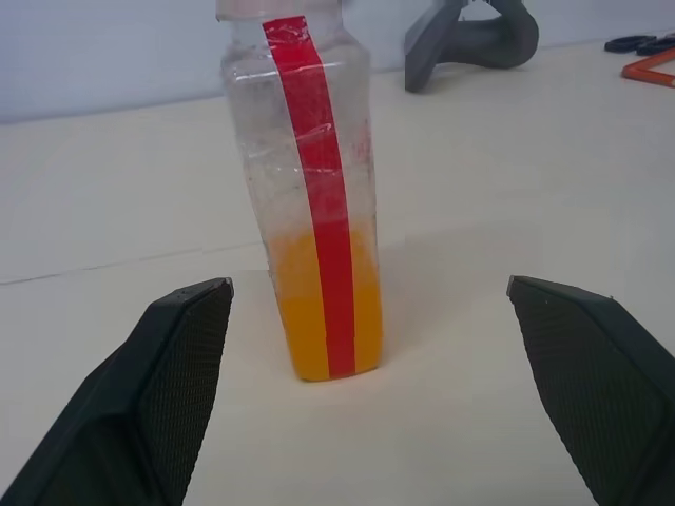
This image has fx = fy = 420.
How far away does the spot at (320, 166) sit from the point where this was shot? About 13.8 cm from the camera.
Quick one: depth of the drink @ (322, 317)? Looks like 16.8 cm.
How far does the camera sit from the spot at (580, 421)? Its depth is about 7.6 cm.
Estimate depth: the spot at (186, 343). Approximately 7.3 cm.
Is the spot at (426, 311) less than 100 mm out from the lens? no
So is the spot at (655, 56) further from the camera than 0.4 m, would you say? yes
